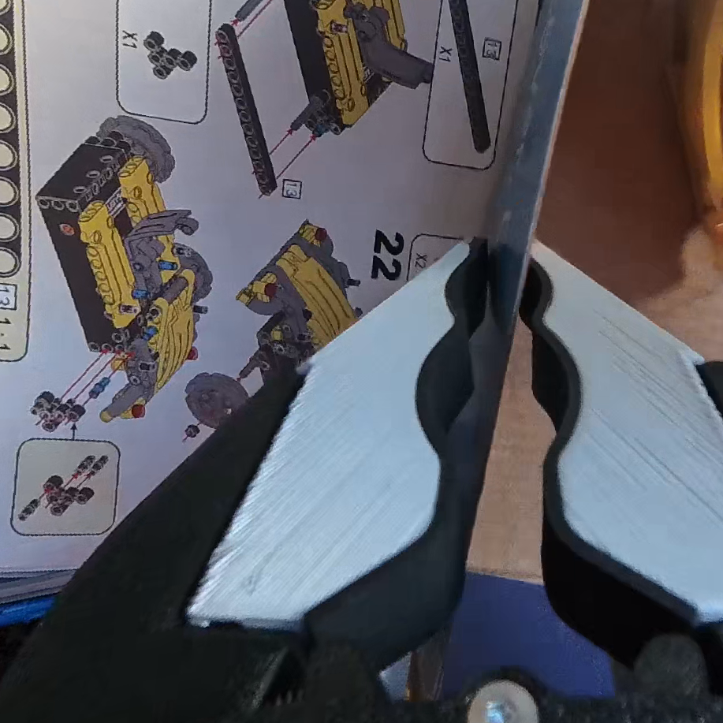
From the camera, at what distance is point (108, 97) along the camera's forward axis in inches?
6.02

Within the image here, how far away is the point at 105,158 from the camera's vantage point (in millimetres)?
159

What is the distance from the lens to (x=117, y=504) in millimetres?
179

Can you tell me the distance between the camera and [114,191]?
161mm

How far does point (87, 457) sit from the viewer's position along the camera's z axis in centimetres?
17.7

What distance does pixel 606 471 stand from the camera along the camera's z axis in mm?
75

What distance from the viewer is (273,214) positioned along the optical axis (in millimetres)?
162

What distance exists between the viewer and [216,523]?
0.08 m

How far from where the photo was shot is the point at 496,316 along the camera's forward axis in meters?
0.13
